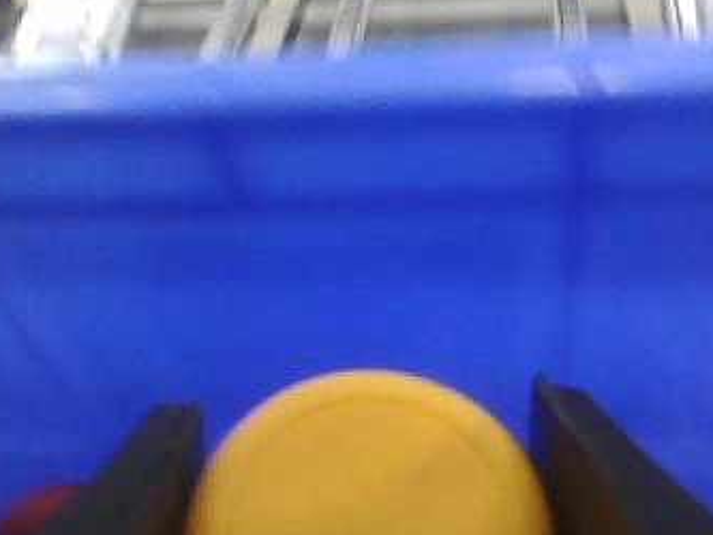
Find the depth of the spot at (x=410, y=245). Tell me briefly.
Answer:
Looks like 229 millimeters.
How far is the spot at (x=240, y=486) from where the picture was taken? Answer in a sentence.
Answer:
I'd estimate 94 millimeters.
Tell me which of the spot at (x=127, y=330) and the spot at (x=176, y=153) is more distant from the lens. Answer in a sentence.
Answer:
The spot at (x=127, y=330) sits farther back.
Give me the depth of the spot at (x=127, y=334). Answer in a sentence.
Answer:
It's roughly 270 millimeters from the lens.
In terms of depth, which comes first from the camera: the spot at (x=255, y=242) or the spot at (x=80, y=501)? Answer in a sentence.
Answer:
The nearer one is the spot at (x=80, y=501).
